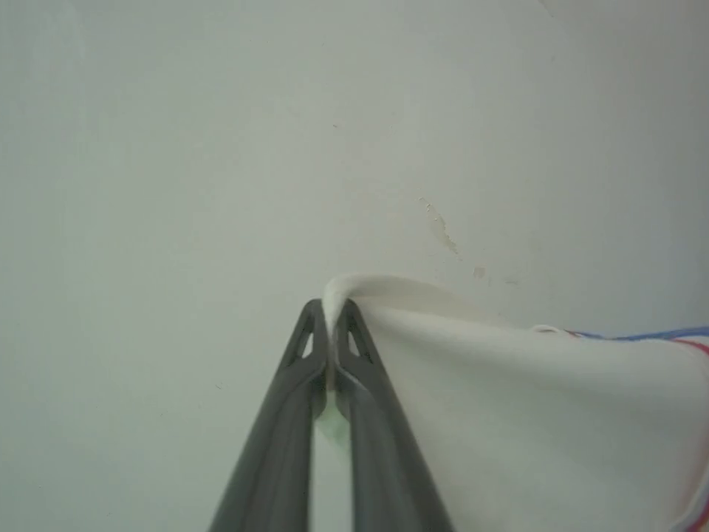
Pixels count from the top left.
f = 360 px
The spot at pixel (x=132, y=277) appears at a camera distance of 0.397 meters.
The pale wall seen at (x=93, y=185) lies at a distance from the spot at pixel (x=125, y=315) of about 0.150 meters.
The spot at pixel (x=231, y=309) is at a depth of 0.420 meters.
